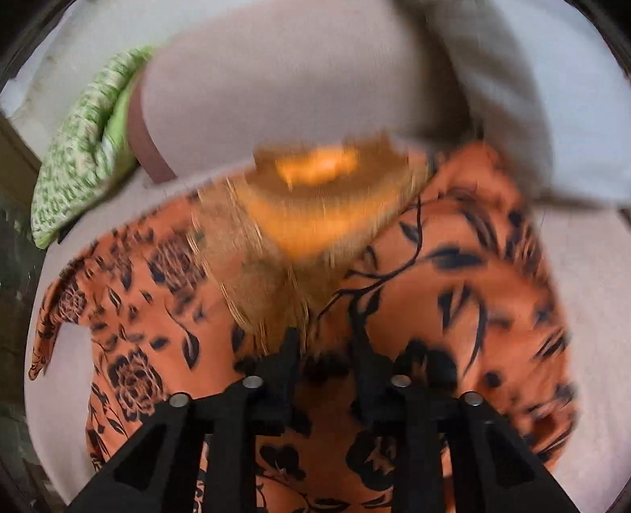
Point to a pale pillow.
296,89
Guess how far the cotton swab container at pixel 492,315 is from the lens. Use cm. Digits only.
cotton swab container not found
